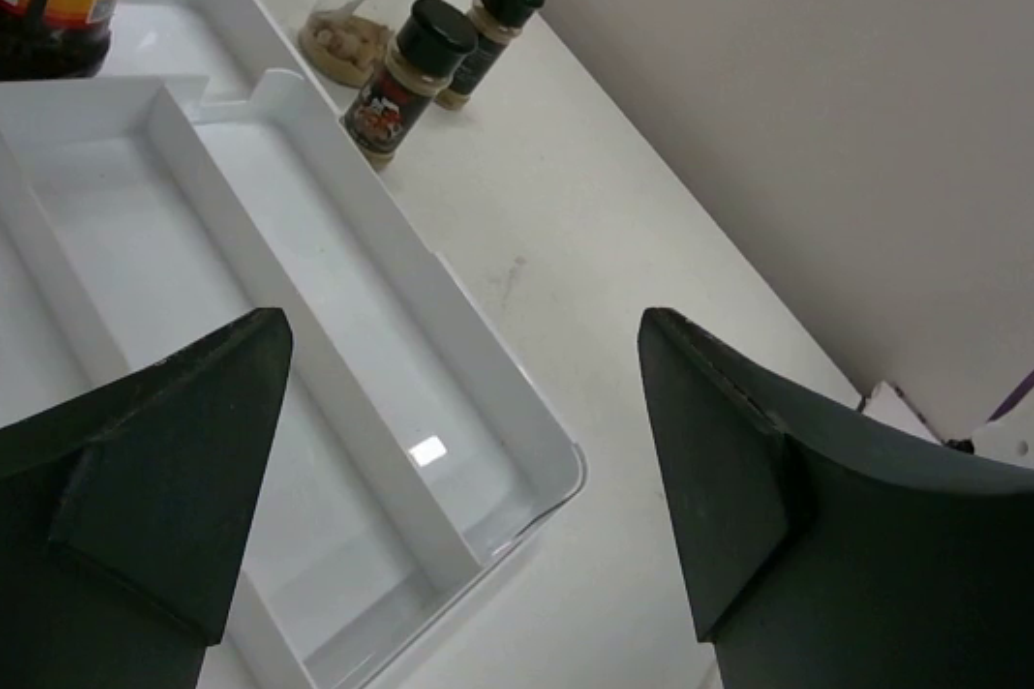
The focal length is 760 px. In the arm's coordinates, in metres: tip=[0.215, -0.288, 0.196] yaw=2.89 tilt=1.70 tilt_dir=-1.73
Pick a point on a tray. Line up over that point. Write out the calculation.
Tray: at (115, 260)
Spot straight below the gripper: (172, 627)
Gap right in the image ≈ -0.069 m
Gap up in the image ≈ 0.132 m
Image right, in the arm's axes = (cos(yaw), sin(yaw)) = (cos(2.89), sin(2.89)) = (-0.969, 0.249)
Image up, in the arm's axes = (-sin(yaw), cos(yaw)) = (-0.249, -0.969)
Move = gap right × image right + gap up × image up = -0.069 × (-0.969, 0.249) + 0.132 × (-0.249, -0.969) = (0.034, -0.145) m
New position = tip + move = (0.215, -0.288) + (0.034, -0.145) = (0.249, -0.433) m
Distance to move = √(0.034² + (-0.145)²) = 0.149 m
Lined up to begin with (within 0.02 m)? 0.149 ≥ 0.02, so no
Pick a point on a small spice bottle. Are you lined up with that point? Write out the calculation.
Small spice bottle: at (436, 37)
Spot straight below the gripper: (172, 627)
Gap right in the image ≈ 0.021 m
Gap up in the image ≈ 0.264 m
Image right, in the arm's axes = (cos(yaw), sin(yaw)) = (cos(2.89), sin(2.89)) = (-0.969, 0.249)
Image up, in the arm's axes = (-sin(yaw), cos(yaw)) = (-0.249, -0.969)
Move = gap right × image right + gap up × image up = 0.021 × (-0.969, 0.249) + 0.264 × (-0.249, -0.969) = (-0.086, -0.251) m
New position = tip + move = (0.215, -0.288) + (-0.086, -0.251) = (0.129, -0.539) m
Distance to move = √((-0.086)² + (-0.251)²) = 0.265 m
Lined up (within 0.02 m)? 0.265 ≥ 0.02, so no
